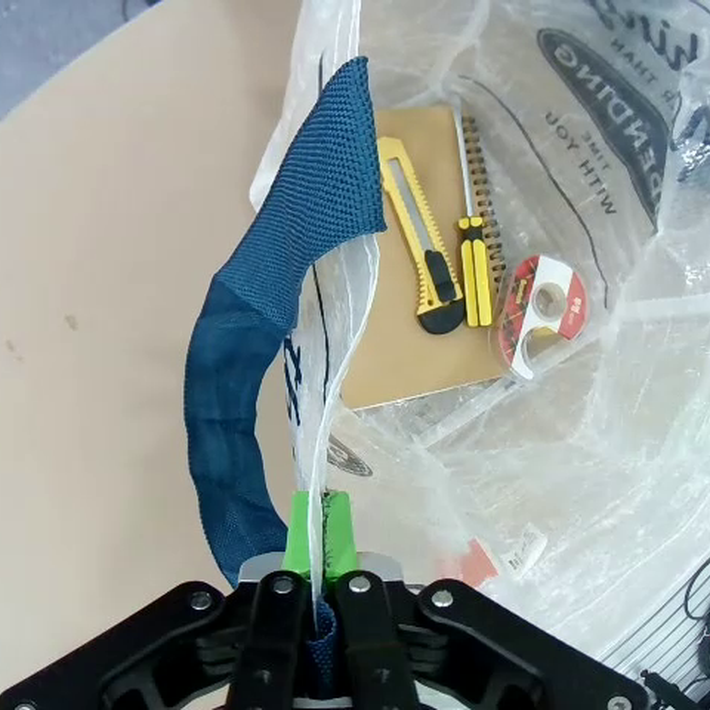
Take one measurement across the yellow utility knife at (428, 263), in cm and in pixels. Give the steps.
Physical size ≈ 13.5 cm
Edge pixels: (397, 140), (446, 332)
Size in the image = √((446 - 397)² + (332 - 140)²) = 198 px
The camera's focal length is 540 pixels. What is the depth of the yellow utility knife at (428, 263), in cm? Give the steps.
Distance = focal length · physical size / size in the image = 540 · 13.5 / 198 = 36.8 cm
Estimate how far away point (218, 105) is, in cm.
37.6
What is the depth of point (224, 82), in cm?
37.5
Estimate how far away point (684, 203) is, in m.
0.203
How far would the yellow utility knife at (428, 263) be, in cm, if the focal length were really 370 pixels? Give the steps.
Distance = focal length · physical size / size in the image = 370 · 13.5 / 198 = 25.2 cm
